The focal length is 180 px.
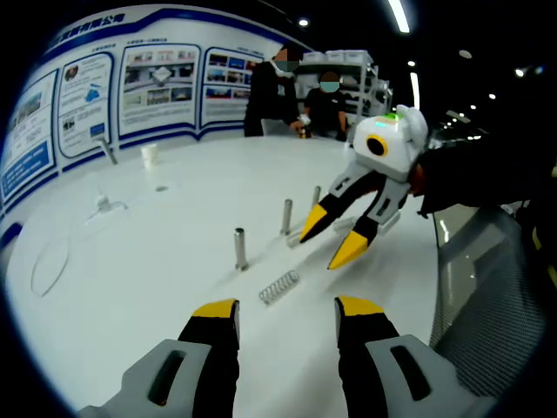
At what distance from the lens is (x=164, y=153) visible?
75.2 centimetres

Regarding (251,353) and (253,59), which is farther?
(253,59)

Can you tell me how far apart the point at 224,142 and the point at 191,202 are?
76.6 centimetres

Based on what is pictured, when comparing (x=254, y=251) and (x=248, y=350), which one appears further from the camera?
(x=254, y=251)

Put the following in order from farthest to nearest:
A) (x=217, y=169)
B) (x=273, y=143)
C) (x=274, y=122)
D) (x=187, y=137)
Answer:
(x=187, y=137) → (x=274, y=122) → (x=273, y=143) → (x=217, y=169)

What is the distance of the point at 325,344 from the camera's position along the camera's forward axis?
143 mm

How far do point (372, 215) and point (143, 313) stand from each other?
27.6 centimetres

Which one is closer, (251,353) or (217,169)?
(251,353)

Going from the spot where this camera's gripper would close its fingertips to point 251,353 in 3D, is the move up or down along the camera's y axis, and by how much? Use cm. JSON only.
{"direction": "down", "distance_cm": 6.9}

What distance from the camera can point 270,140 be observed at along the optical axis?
1.13m

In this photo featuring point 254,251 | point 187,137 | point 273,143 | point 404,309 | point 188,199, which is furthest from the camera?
point 187,137

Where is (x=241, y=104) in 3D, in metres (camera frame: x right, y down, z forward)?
(-0.572, -1.494, 2.186)

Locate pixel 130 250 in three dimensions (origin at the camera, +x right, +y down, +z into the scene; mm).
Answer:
(-237, 58, 211)

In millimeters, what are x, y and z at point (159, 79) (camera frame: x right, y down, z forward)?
(-1294, -1402, 1217)

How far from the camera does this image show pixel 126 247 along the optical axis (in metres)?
0.21

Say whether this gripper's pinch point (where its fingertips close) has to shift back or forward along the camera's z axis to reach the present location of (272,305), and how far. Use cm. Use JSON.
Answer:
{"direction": "forward", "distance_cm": 6.6}

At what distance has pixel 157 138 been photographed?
1.57 metres

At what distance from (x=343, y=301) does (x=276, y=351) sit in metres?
0.10

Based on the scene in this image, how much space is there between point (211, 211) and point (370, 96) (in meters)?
2.92

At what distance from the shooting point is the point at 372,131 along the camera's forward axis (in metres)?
0.16

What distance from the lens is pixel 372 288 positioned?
205mm

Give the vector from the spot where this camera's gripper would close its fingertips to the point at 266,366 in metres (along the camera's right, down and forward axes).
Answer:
(-0.018, 0.076, 0.006)

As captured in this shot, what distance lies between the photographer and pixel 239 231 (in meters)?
0.19

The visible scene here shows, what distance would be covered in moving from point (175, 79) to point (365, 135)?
2.20 metres

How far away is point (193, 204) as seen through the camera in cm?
34.9

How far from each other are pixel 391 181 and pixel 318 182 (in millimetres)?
333

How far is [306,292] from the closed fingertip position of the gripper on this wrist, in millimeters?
94
